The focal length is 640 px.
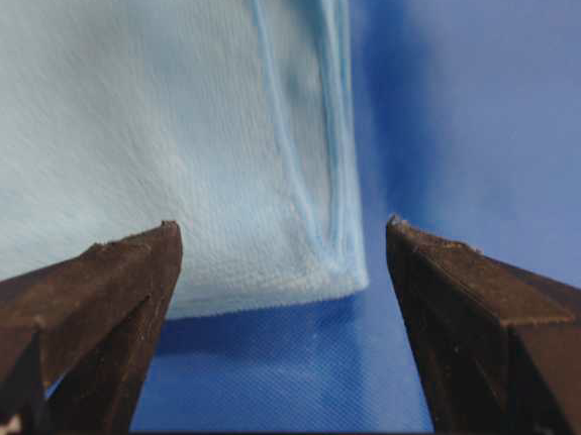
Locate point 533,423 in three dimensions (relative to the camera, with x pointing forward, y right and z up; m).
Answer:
(0.088, 0.033, -0.028)

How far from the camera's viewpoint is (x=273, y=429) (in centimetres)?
21.6

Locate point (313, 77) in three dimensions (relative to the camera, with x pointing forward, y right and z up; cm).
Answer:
(22.6, 0.8, 4.9)

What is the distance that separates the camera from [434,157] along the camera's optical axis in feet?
0.752

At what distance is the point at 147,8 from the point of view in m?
0.231

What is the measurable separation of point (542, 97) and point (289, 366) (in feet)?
0.434

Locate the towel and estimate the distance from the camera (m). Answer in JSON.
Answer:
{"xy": [160, 129], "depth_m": 0.221}

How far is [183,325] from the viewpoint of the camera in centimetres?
22.3

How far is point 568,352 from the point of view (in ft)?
0.294

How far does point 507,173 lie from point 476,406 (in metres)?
0.123

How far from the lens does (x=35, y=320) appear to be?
94mm

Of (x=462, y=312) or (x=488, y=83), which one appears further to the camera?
(x=488, y=83)

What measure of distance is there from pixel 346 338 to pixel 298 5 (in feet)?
0.393

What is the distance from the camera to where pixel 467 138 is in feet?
0.757

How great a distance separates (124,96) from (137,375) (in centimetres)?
12.1

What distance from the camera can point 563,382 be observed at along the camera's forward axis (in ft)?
0.291

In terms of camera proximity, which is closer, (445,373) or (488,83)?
(445,373)
